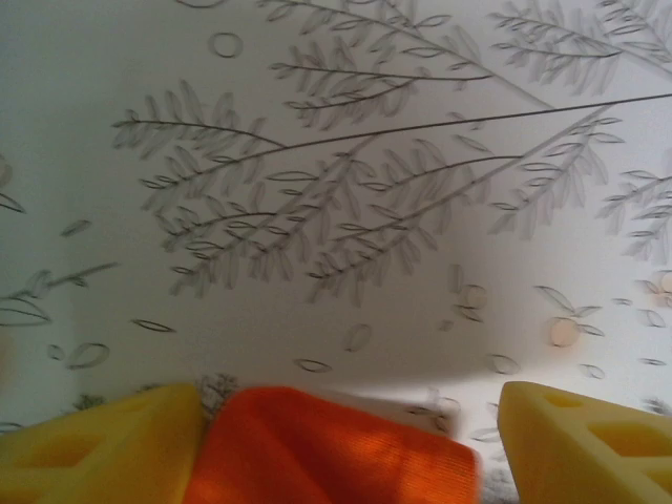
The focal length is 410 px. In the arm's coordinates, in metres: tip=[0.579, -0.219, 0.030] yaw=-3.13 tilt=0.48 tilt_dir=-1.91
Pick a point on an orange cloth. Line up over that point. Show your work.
Orange cloth: pixel (326, 450)
Going straight down, the gripper lands at: (345, 398)
Error right in the image: about -0.005 m
Error up in the image: about -0.010 m
Image right, in the arm's axes = (cos(yaw), sin(yaw)) = (cos(-3.13), sin(-3.13)) = (-1.000, -0.012)
Image up, in the arm's axes = (-sin(yaw), cos(yaw)) = (0.012, -1.000)
Move = error right * image right + error up * image up = -0.005 * (-1.000, -0.012) + (-0.010) * (0.012, -1.000) = (0.005, 0.010) m
New position = tip + move = (0.579, -0.219) + (0.005, 0.010) = (0.584, -0.209) m
Distance to move = sqrt(0.005^2 + 0.010^2) = 0.011 m
Lined up before the move (within 0.02 m)? 0.011 < 0.02, so yes
